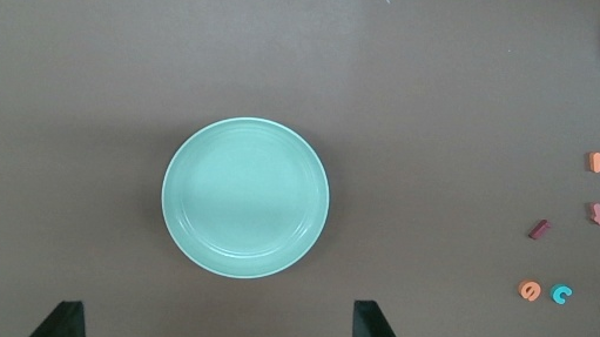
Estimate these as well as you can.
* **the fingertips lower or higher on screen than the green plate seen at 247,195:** lower
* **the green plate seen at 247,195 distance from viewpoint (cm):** 55
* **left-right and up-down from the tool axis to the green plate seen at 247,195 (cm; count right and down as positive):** [1, 4]
